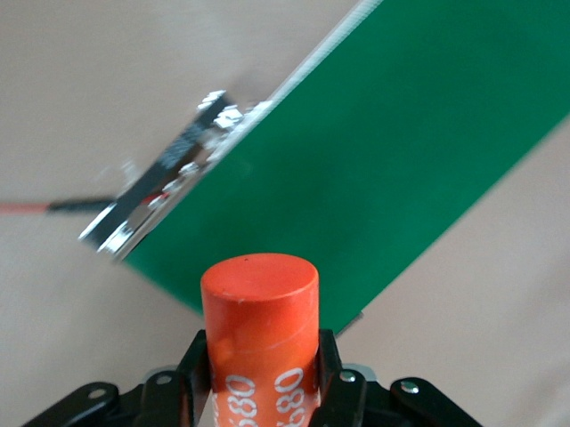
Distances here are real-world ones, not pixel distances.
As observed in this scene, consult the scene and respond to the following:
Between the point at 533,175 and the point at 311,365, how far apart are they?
1.028ft

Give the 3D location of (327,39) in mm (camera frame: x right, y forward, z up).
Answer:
(29, 254, 132)

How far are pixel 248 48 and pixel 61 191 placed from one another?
0.17 meters

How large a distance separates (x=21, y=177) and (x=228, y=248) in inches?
6.48

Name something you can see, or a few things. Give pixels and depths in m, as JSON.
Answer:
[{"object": "belt", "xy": [401, 133], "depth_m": 0.215}, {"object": "orange cylinder", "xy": [259, 308], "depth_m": 0.117}]

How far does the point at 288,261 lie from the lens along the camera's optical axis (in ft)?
0.49

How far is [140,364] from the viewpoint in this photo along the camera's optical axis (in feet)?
1.03

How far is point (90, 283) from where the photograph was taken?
282 millimetres

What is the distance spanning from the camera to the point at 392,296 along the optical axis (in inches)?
13.49

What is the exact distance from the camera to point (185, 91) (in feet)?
0.81

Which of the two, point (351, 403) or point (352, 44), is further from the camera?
point (352, 44)

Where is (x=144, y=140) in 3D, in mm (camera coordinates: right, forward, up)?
(-106, 255, 57)

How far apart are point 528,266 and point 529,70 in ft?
0.76

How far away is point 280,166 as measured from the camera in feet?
0.69

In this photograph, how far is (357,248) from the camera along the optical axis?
0.769ft

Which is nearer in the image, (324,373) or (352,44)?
(324,373)

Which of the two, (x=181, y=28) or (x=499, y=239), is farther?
(x=499, y=239)

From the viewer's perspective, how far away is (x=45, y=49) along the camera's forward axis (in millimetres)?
226
